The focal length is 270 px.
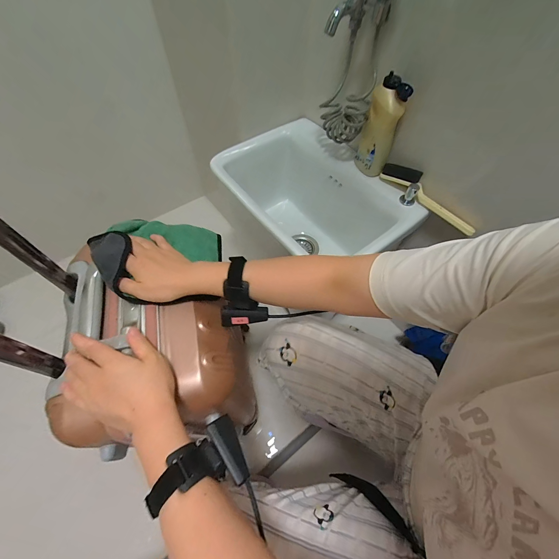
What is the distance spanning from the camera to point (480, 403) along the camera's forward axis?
8.39 inches

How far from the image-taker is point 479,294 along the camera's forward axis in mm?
223

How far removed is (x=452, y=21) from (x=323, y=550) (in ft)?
2.388

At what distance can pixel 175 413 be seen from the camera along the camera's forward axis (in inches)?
11.70

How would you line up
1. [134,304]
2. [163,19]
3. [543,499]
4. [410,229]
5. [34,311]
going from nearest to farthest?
[543,499], [134,304], [410,229], [163,19], [34,311]

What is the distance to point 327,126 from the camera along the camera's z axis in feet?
2.064

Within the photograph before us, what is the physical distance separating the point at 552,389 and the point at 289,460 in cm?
70.5

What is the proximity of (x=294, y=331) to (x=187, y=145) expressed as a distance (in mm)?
877

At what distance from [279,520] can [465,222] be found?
1.991 feet

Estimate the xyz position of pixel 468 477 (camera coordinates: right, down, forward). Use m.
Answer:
(0.160, 0.167, 0.222)

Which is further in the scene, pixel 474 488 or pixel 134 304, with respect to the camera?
pixel 134 304

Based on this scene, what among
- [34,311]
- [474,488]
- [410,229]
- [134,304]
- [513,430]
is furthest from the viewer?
[34,311]

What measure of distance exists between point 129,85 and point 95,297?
75.1cm

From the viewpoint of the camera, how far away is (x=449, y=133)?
0.536 meters

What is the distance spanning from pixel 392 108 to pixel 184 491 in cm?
65.7

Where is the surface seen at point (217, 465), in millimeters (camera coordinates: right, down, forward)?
(-65, 193, 277)

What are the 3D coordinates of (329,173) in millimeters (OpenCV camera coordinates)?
(127, -271, 693)

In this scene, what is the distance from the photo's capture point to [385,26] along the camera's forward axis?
0.451 m

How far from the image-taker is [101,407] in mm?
296

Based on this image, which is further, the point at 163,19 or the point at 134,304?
the point at 163,19

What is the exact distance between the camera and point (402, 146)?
55.9 cm

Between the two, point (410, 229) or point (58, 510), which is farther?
point (58, 510)

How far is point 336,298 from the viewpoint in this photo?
1.117 ft
